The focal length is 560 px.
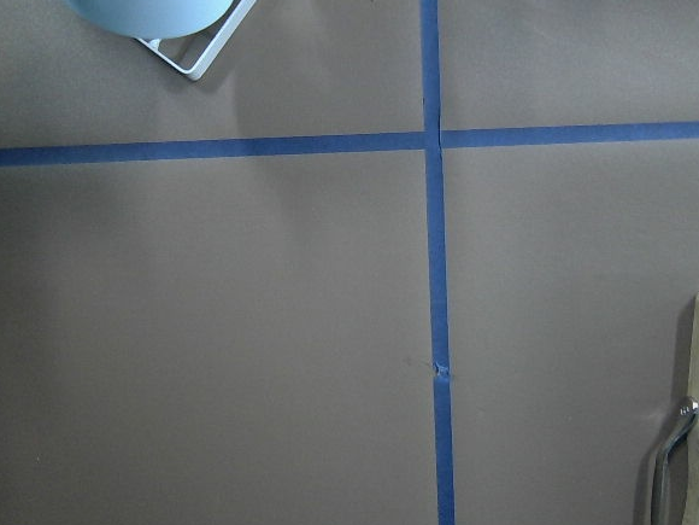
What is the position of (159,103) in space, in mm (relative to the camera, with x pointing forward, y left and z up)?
(319, 106, 89)

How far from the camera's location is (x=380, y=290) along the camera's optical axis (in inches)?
12.75

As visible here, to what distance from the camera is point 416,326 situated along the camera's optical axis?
325 mm

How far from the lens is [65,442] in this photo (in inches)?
12.86

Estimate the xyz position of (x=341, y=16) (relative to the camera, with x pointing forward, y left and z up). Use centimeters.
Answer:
(31.7, 0.4, 13.8)

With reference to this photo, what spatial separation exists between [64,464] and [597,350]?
1.045 feet

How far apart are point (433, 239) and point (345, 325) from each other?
7.1 centimetres

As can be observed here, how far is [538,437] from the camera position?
0.328 m

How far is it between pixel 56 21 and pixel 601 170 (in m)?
0.319

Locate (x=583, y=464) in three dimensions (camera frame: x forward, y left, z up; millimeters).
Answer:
(328, -139, -120)

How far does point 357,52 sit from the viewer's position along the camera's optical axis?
0.318 meters

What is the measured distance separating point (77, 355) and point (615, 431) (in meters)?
0.318

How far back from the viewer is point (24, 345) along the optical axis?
0.324 metres

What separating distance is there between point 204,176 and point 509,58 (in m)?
0.185

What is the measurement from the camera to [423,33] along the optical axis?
31.8 centimetres

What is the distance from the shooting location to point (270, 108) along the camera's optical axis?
12.57 inches

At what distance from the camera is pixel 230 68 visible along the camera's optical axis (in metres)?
0.318

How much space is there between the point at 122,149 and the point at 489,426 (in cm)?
26.5
